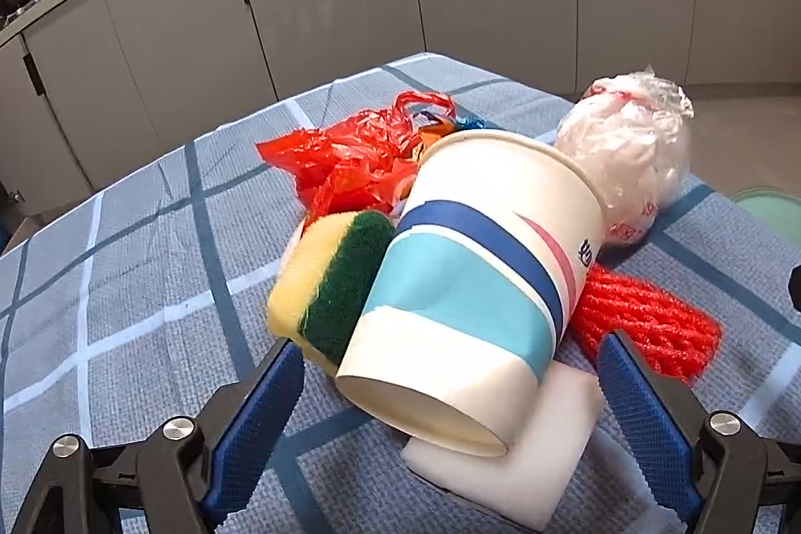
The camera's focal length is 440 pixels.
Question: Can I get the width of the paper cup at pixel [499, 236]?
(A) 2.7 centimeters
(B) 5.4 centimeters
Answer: (B)

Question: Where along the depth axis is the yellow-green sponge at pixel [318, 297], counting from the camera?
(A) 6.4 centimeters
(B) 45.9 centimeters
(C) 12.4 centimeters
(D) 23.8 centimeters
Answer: (C)

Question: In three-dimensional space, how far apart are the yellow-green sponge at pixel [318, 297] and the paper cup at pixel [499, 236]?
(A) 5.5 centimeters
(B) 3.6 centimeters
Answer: (A)

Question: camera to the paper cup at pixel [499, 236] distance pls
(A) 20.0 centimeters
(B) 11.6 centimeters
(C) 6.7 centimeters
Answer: (B)

